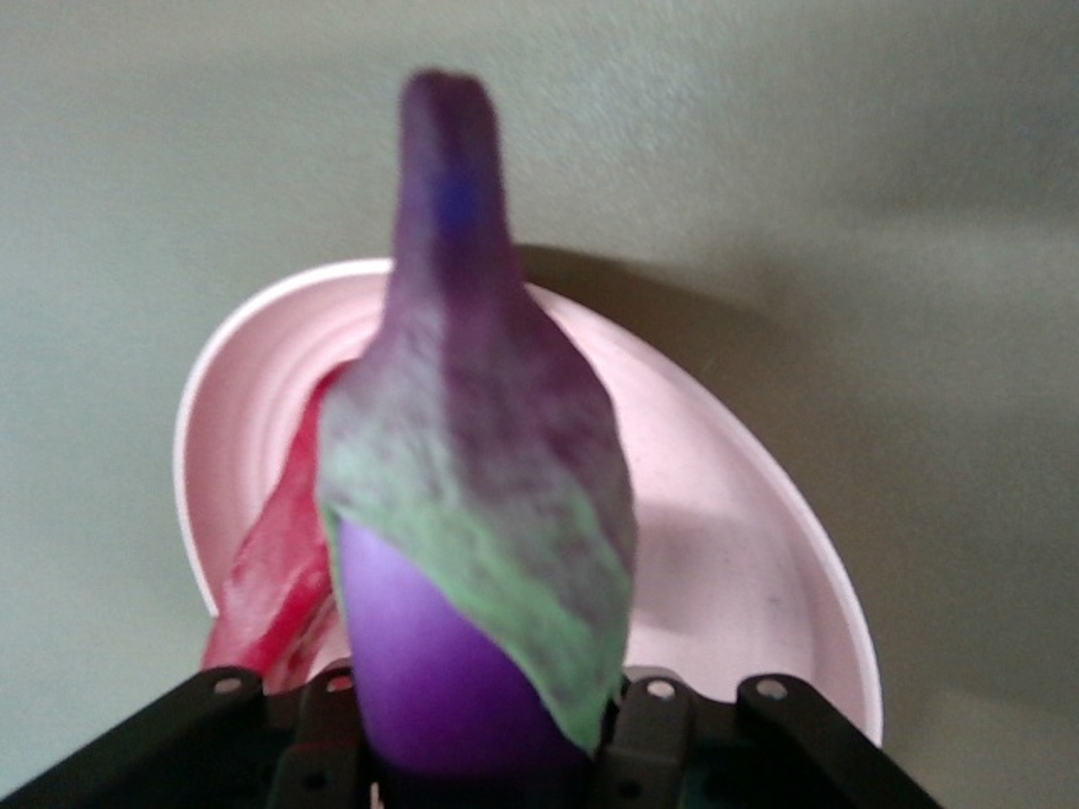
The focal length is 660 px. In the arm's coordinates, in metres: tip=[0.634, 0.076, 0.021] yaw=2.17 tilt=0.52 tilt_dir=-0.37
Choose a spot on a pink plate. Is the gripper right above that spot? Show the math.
Pink plate: pixel (742, 540)
Going straight down, the gripper lands at: (547, 599)
Gap right in the image: about 0.053 m
Gap up in the image: about 0.037 m
Image right, in the arm's axes = (cos(yaw), sin(yaw)) = (cos(2.17), sin(2.17)) = (-0.564, 0.826)
Image up, in the arm's axes = (-sin(yaw), cos(yaw)) = (-0.826, -0.564)
Move = gap right * image right + gap up * image up = 0.053 * (-0.564, 0.826) + 0.037 * (-0.826, -0.564) = (-0.060, 0.023) m
Target = tip + move = (0.634, 0.076) + (-0.060, 0.023) = (0.574, 0.099) m
Length of the move = sqrt((-0.060)^2 + 0.023^2) = 0.064 m
Lined up (within 0.02 m)? 0.064 >= 0.02, so no
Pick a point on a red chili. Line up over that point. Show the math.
Red chili: pixel (272, 575)
Going straight down, the gripper lands at: (547, 599)
Gap right in the image: about -0.047 m
Gap up in the image: about 0.027 m
Image right, in the arm's axes = (cos(yaw), sin(yaw)) = (cos(2.17), sin(2.17)) = (-0.564, 0.826)
Image up, in the arm's axes = (-sin(yaw), cos(yaw)) = (-0.826, -0.564)
Move = gap right * image right + gap up * image up = -0.047 * (-0.564, 0.826) + 0.027 * (-0.826, -0.564) = (0.004, -0.054) m
Target = tip + move = (0.634, 0.076) + (0.004, -0.054) = (0.638, 0.022) m
Length of the move = sqrt(0.004^2 + (-0.054)^2) = 0.054 m
Lined up to begin with (within 0.02 m)? 0.054 >= 0.02, so no
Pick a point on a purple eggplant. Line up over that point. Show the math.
Purple eggplant: pixel (481, 489)
Going straight down, the gripper lands at: (547, 599)
Gap right in the image: about 0.027 m, after correcting for the viewing angle (in raw pixels, the point is left of the landing spot)
Gap up in the image: about 0.077 m
Image right, in the arm's axes = (cos(yaw), sin(yaw)) = (cos(2.17), sin(2.17)) = (-0.564, 0.826)
Image up, in the arm's axes = (-sin(yaw), cos(yaw)) = (-0.826, -0.564)
Move = gap right * image right + gap up * image up = 0.027 * (-0.564, 0.826) + 0.077 * (-0.826, -0.564) = (-0.079, -0.021) m
Target = tip + move = (0.634, 0.076) + (-0.079, -0.021) = (0.555, 0.055) m
Length of the move = sqrt((-0.079)^2 + (-0.021)^2) = 0.082 m
Lined up to begin with (within 0.02 m)? 0.082 >= 0.02, so no
